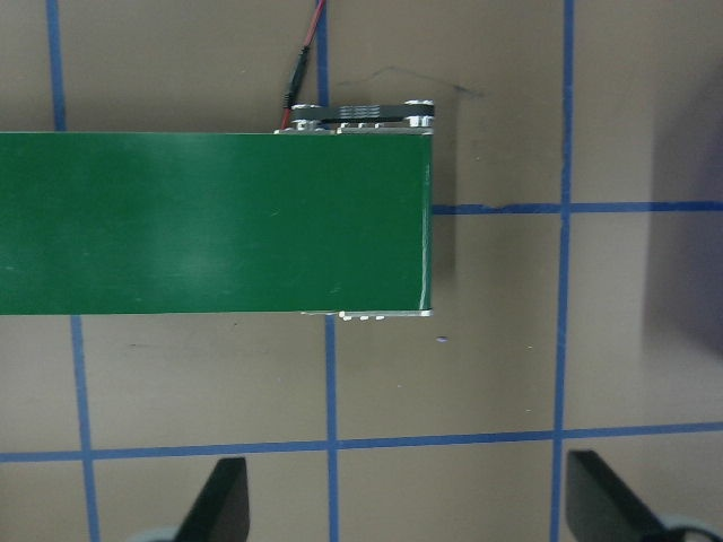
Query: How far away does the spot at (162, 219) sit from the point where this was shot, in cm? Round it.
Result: 43 cm.
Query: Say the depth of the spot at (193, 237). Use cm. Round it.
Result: 43 cm.
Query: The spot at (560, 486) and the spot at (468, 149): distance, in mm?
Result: 369 mm.
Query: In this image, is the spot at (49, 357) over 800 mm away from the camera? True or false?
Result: False.
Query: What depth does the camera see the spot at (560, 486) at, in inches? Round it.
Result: 22 in.
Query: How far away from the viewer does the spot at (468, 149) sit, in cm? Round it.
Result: 51 cm.
